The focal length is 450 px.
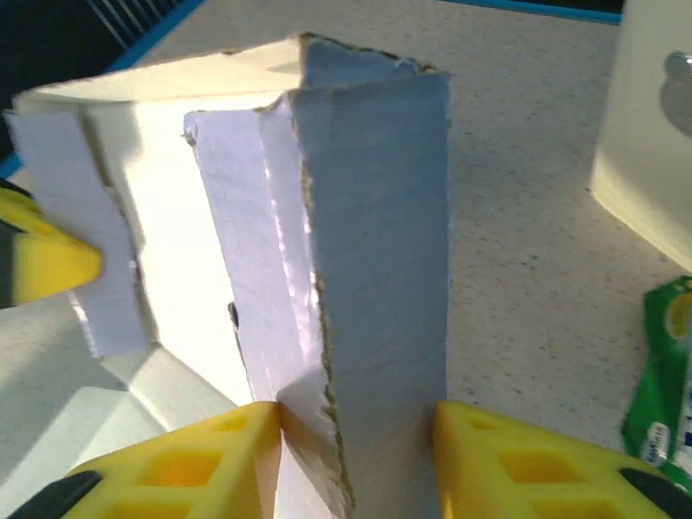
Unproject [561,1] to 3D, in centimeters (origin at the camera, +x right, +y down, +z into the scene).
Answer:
(21.9, -26.3, 45.0)

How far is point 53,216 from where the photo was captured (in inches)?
8.48

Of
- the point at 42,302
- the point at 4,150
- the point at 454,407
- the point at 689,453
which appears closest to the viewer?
the point at 454,407

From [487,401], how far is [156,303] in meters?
0.202

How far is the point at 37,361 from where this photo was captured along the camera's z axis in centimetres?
39.9

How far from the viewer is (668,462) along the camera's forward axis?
227 millimetres

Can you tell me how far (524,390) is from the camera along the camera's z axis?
273 millimetres

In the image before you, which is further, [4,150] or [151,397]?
[4,150]

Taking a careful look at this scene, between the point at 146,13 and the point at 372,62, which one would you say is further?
the point at 146,13

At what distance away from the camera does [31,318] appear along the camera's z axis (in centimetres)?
43.0

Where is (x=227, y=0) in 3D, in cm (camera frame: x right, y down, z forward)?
(-17.4, -38.0, 65.1)

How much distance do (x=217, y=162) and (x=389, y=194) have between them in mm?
32

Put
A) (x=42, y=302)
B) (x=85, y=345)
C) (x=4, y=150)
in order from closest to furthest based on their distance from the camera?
1. (x=85, y=345)
2. (x=42, y=302)
3. (x=4, y=150)

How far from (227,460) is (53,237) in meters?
0.190

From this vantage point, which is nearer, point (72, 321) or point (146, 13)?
point (72, 321)

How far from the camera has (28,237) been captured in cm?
19.7

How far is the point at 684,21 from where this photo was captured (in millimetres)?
188

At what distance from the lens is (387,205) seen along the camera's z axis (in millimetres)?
69

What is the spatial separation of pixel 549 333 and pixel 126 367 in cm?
25.7

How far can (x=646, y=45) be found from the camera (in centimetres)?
21.1

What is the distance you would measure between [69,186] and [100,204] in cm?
1.5

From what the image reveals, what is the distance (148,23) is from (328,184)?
0.779 meters

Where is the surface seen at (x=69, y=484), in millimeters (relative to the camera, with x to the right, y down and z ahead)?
(-38, 31, 61)
